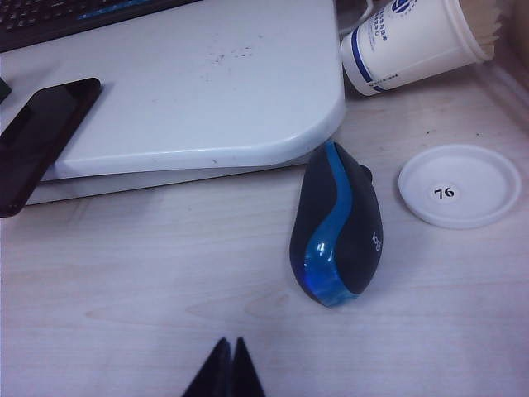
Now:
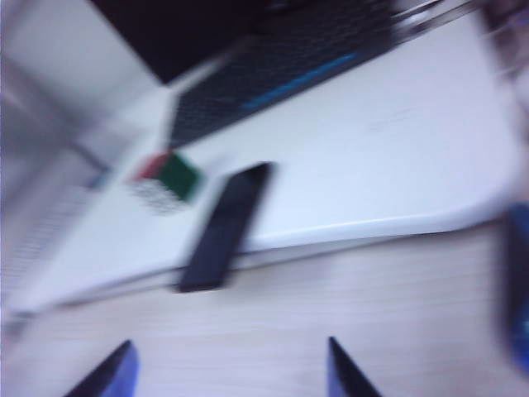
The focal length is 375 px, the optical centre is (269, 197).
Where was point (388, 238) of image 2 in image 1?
[215, 175]
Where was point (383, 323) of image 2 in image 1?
[197, 256]
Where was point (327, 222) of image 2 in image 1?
[149, 148]
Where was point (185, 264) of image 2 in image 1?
out of view
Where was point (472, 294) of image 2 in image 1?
[280, 228]
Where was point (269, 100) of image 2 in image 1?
[109, 15]
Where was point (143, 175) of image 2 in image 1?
out of view
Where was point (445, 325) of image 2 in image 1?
[252, 255]
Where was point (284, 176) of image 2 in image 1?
[112, 99]
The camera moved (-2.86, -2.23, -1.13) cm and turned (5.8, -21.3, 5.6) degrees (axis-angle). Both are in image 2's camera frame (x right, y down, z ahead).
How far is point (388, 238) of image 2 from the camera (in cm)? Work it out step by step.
In image 1: (215, 175)
Lens distortion: small
With the camera's turn undone = (215, 175) rotated by (-5.8, 21.3, -5.6) degrees = (356, 212)
Shift in x = 356 - 388 = -32 px
Pixels from centre = 356 - 269 = 87 px
Depth = (focal length * move right - pixels from centre * move ahead) / shift = (375 * (-2.86) - 87 * (-1.13)) / (-32) = (-1072.5 - (-98.31)) / (-32) = -974.19 / (-32) = 30.4 cm
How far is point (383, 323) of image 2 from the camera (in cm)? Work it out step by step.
In image 1: (197, 256)
Lens distortion: small
With the camera's turn undone = (197, 256) rotated by (-5.8, 21.3, -5.6) degrees = (346, 296)
Shift in x = 346 - 383 = -37 px
Pixels from centre = 346 - 269 = 77 px
Depth = (focal length * move right - pixels from centre * move ahead) / shift = (375 * (-2.86) - 77 * (-1.13)) / (-37) = (-1072.5 - (-87.01)) / (-37) = -985.49 / (-37) = 26.6 cm
